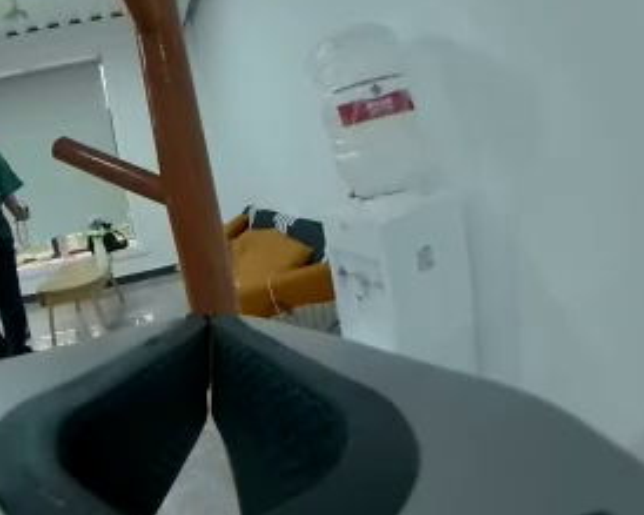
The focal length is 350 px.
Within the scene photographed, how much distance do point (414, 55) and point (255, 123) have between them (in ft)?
5.228

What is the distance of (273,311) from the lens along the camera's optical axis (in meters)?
1.493

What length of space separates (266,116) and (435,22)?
1452 mm

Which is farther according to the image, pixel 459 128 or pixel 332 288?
pixel 332 288

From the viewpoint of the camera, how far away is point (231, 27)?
2.130 m

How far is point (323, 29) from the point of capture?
128.3 centimetres

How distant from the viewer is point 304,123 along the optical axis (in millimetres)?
1712

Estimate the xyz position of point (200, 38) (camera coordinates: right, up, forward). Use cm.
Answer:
(-113.4, 216.1, 292.8)

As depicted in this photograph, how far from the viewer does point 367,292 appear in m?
1.031

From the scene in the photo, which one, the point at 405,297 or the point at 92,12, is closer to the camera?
the point at 405,297

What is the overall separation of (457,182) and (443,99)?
0.231m

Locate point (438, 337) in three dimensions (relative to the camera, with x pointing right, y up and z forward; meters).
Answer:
(0.314, -0.220, 1.026)

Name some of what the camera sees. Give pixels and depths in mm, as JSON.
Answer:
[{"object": "coat stand", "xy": [172, 151], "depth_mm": 192}]

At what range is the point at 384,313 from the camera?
99.1 centimetres

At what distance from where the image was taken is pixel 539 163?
78.1 centimetres

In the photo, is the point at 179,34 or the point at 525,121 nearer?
the point at 179,34

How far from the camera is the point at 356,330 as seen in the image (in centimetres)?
115.3

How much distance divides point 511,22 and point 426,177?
443 millimetres
